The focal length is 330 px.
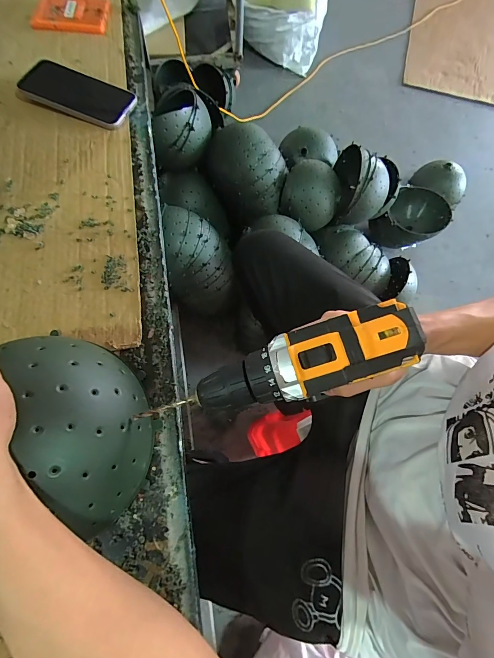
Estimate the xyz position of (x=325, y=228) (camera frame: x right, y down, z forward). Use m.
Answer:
(0.257, -0.331, 1.094)

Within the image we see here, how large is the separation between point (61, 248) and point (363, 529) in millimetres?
505

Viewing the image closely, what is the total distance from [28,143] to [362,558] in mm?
714

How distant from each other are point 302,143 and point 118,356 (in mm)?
995

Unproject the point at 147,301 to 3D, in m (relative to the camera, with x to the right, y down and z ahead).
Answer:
(-0.123, -0.033, 0.410)

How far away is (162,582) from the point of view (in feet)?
1.01

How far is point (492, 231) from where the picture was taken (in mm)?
1390

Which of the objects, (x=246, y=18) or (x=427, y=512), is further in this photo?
(x=246, y=18)

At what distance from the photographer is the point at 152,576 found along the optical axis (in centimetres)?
30.9

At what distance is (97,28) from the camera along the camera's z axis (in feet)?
2.01

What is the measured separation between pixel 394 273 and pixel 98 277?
1.08 m

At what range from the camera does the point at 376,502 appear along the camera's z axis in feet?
1.25

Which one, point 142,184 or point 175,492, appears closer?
point 175,492

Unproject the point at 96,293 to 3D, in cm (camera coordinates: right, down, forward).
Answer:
(-18.3, -4.4, 40.7)

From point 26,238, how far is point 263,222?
627 mm

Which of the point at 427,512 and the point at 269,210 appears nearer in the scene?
the point at 427,512

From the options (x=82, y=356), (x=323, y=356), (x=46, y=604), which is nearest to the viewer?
(x=46, y=604)

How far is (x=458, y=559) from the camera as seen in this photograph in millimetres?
316

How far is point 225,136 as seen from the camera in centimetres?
98.1

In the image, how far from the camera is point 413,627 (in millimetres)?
327

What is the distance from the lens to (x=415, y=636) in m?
0.32

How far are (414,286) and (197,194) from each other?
0.75 metres

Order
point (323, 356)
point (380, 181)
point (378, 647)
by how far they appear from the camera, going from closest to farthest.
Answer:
1. point (323, 356)
2. point (378, 647)
3. point (380, 181)
